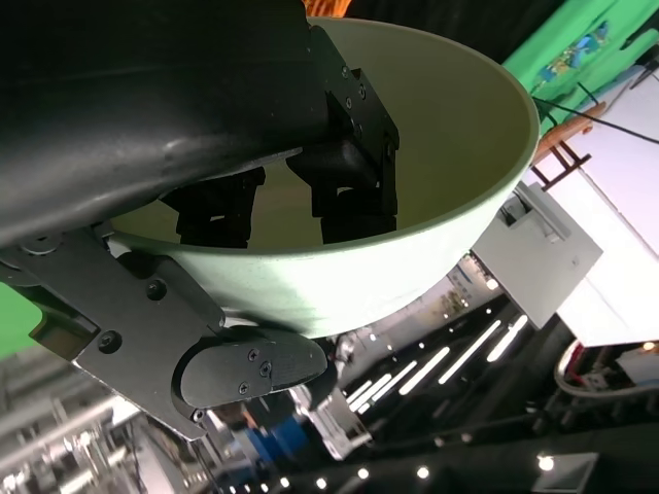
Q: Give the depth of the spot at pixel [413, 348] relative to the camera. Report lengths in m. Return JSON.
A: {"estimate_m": 5.80}
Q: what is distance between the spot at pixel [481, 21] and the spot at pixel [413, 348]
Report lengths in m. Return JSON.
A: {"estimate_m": 5.55}
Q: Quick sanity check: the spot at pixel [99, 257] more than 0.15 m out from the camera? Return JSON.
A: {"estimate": false}
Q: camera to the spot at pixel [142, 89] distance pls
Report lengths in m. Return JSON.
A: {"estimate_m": 0.06}
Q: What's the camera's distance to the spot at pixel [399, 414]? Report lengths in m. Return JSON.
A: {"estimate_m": 5.60}
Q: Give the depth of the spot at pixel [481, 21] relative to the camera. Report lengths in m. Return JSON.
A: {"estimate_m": 0.63}
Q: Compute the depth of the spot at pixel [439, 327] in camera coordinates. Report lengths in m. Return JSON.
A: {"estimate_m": 5.73}
